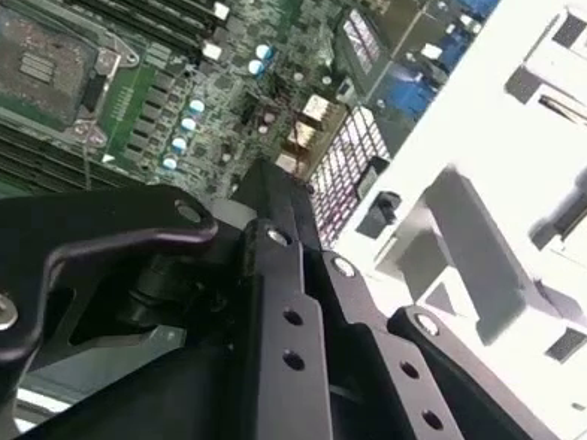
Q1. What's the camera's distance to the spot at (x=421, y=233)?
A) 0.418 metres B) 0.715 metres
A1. A)

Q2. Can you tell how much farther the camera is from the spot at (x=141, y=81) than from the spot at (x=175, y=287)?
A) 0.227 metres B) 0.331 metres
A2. A)

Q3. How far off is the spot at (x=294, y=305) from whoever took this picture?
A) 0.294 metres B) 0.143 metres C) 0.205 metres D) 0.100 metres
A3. D)

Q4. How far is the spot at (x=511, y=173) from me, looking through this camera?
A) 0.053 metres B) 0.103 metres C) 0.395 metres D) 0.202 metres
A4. C)

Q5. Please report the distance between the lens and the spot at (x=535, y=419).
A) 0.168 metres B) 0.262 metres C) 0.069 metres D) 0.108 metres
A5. D)

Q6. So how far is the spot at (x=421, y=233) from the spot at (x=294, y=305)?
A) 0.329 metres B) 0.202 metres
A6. A)

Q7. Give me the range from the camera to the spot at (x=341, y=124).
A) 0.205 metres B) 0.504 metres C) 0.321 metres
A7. C)

